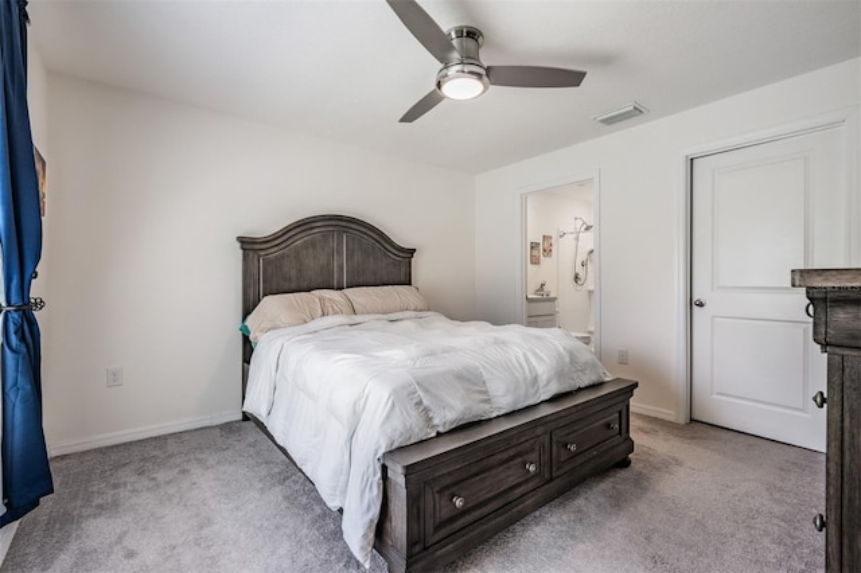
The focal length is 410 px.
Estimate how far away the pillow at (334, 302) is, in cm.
325.2
